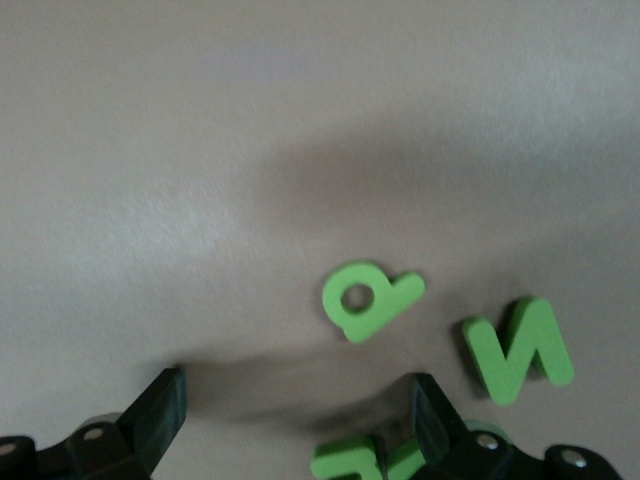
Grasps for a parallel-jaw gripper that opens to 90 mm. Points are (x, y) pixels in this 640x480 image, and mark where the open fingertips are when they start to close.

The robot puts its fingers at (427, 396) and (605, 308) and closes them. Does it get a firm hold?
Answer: Yes

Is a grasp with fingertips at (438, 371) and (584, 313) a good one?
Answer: Yes

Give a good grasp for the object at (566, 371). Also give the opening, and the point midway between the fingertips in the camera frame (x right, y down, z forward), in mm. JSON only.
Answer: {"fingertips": [[442, 373], [583, 318]], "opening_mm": 53, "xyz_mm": [68, 37, 138]}

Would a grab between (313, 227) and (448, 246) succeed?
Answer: No

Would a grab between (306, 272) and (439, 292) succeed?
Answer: Yes

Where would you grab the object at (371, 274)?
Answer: [[327, 218], [409, 360]]

